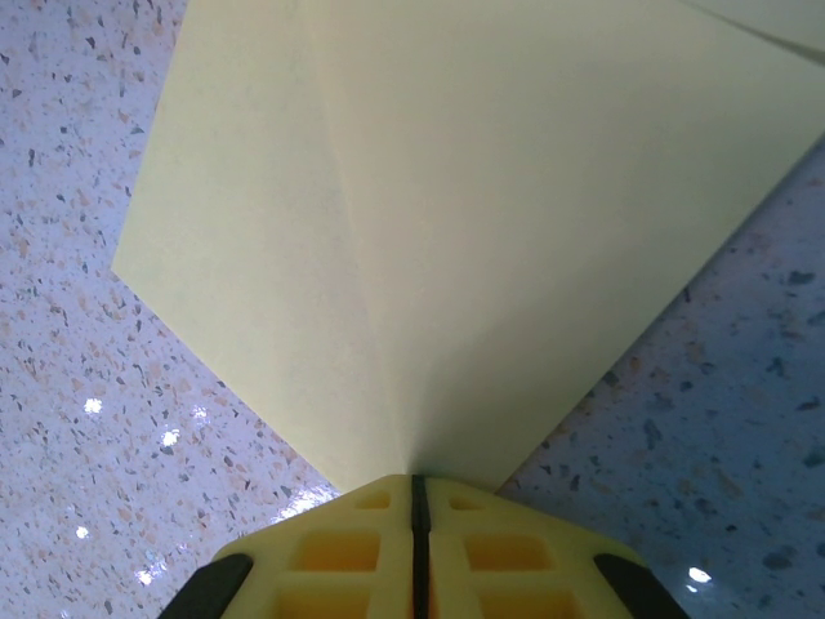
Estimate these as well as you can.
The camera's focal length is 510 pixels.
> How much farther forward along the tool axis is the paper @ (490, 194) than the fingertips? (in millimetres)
roughly 6mm
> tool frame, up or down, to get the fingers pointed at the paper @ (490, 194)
up
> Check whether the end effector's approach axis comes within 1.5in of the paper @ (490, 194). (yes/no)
no
